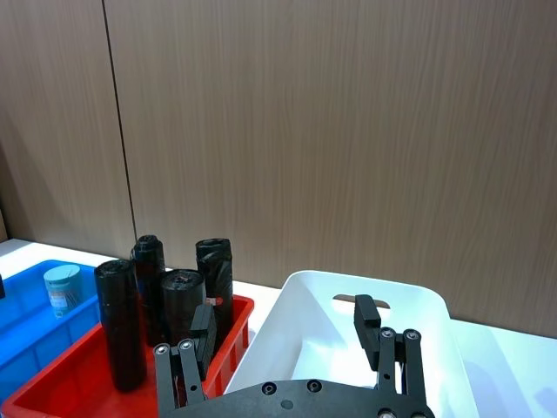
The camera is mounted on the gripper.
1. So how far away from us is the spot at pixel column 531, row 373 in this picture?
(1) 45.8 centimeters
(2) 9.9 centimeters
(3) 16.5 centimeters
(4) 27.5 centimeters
1
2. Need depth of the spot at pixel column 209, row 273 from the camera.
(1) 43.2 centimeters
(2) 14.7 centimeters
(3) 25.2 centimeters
1
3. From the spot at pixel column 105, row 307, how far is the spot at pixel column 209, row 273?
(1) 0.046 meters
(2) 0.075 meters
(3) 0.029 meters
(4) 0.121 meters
4
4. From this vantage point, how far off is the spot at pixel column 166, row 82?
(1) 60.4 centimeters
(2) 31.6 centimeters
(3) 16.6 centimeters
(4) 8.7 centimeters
1
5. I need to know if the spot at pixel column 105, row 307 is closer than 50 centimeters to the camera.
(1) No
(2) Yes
2
